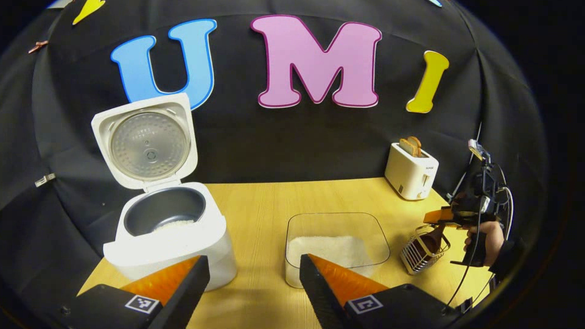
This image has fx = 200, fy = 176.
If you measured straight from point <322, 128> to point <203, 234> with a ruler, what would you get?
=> About 18.9 inches apart.
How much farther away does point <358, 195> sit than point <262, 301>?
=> Depth difference is 15.0 inches.
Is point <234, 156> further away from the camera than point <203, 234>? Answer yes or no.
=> Yes
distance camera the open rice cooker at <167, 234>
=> Somewhere near 9.3 inches.
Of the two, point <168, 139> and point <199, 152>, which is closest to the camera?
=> Looks like point <168, 139>.
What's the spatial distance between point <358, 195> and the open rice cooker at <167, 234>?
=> approx 24.2 inches
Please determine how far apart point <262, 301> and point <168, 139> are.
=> Roughly 18.3 inches in a straight line.
